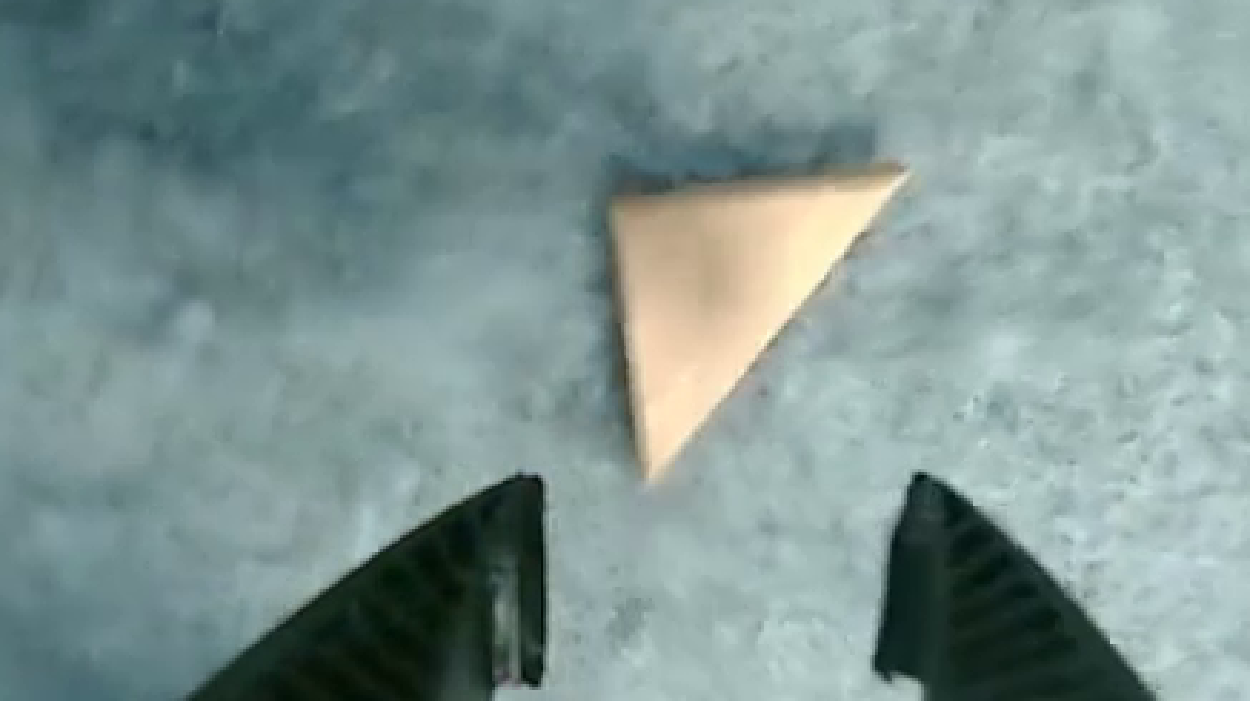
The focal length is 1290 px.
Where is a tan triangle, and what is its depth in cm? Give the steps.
Location: (725, 261)
Edge pixels: (625, 198), (781, 329)
Size in the image = √((781 − 625)² + (329 − 198)²) = 204 px
True size ≈ 2.4 cm
Distance from the camera = focal length × true size / size in the image = 1290 × 2.4 / 204 = 15.2 cm
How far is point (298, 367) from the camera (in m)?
0.15
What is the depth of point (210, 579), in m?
0.16
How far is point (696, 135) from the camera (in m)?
0.15
